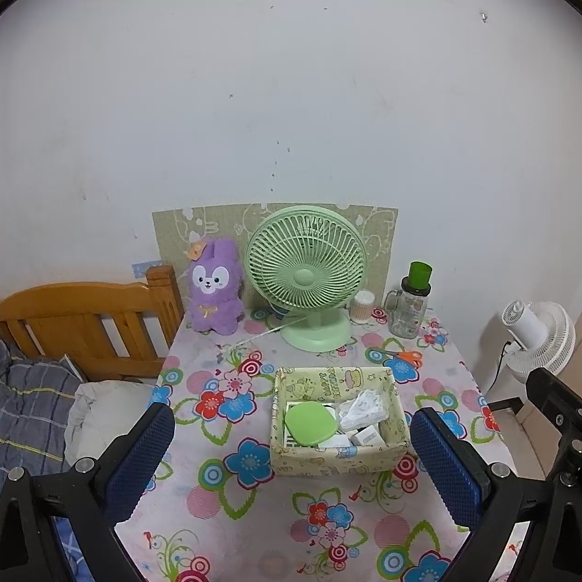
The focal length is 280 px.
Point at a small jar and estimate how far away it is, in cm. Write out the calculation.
Location: (362, 307)
Opposite edges: (356, 323), (366, 289)
Span in pixels = √((366 - 356)² + (323 - 289)²) = 35 px
Real span ≈ 8.9 cm
Depth = focal length · real span / span in pixels = 280 · 8.9 / 35 = 71.2 cm
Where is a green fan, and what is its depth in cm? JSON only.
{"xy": [308, 278], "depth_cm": 47.4}
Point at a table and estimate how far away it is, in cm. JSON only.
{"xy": [212, 504], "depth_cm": 36.1}
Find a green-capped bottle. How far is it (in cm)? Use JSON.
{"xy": [415, 303], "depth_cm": 60.3}
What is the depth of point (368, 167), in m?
0.554
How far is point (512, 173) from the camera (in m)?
0.523
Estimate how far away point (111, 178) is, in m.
0.520
